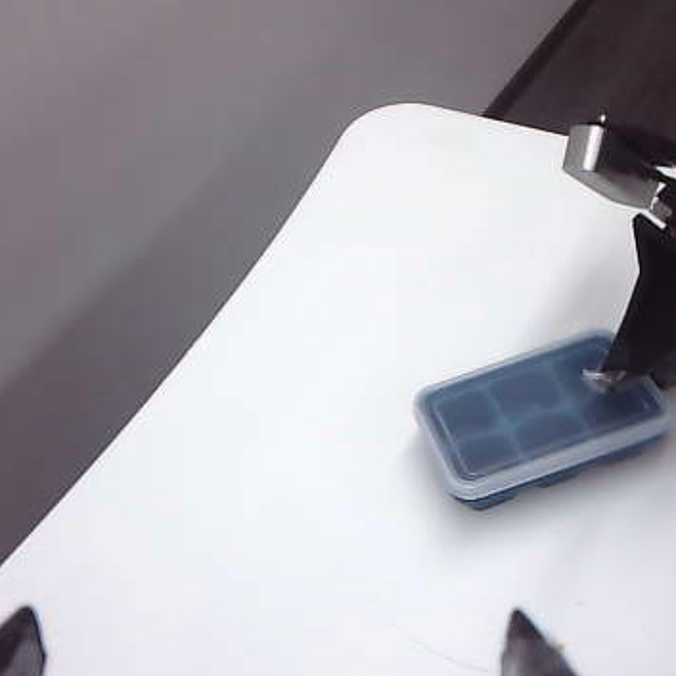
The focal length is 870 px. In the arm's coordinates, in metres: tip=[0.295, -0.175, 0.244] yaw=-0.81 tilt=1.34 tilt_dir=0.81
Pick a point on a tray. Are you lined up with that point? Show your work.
Tray: pixel (542, 435)
Where the gripper would land if lowered vertically: below the image
Offset right in the image ≈ 0.048 m
Offset up in the image ≈ 0.224 m
Image right, in the arm's axes = (cos(yaw), sin(yaw)) = (cos(-0.81), sin(-0.81)) = (0.689, -0.724)
Image up, in the arm's axes = (-sin(yaw), cos(yaw)) = (0.724, 0.689)
Move = offset right × image right + offset up × image up = 0.048 × (0.689, -0.724) + 0.224 × (0.724, 0.689) = (0.195, 0.120) m
New position = tip + move = (0.295, -0.175) + (0.195, 0.120) = (0.490, -0.055) m
Distance to move = √(0.195² + 0.120²) = 0.229 m
Lined up (within 0.02 m)? 0.229 ≥ 0.02, so no
